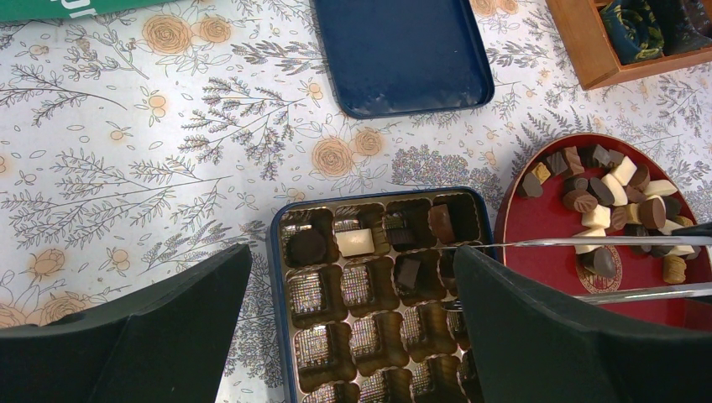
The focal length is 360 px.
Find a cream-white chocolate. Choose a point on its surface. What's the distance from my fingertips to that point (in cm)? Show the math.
Where the fingertips would meet: pixel (352, 251), depth ≈ 14.9 cm
Cream-white chocolate: pixel (594, 218), depth ≈ 40.1 cm
Forward = object depth - fingertip depth = 40.1 - 14.9 = 25.2 cm
Right of the fingertips ≈ 26.8 cm
Down from the fingertips ≈ -0.4 cm
Distance = √(forward² + right² + down²) = √(25.2² + 26.8² + (-0.4)²) = 36.8 cm
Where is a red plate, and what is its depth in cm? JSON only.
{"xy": [532, 218], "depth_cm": 39.3}
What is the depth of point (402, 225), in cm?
33.9
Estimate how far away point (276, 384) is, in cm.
28.7
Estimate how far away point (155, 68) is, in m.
0.31
